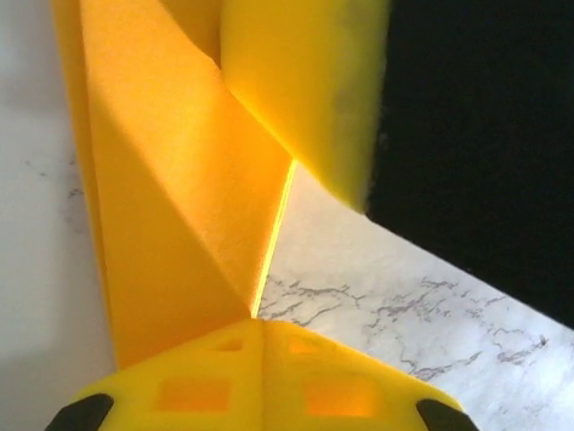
farther from camera (pixel (350, 386) vs pixel (544, 332)): pixel (544, 332)
distance from camera to pixel (226, 358) (centimetres): 7.5
pixel (295, 117) distance to camera (centimetres): 6.0
pixel (151, 321) distance to camera (centimetres): 7.9
pixel (114, 160) depth value (centimetres): 7.1
real distance pixel (245, 54) to pixel (114, 160) (centimetres): 2.5
measured depth of pixel (245, 54) (centimetres): 6.9
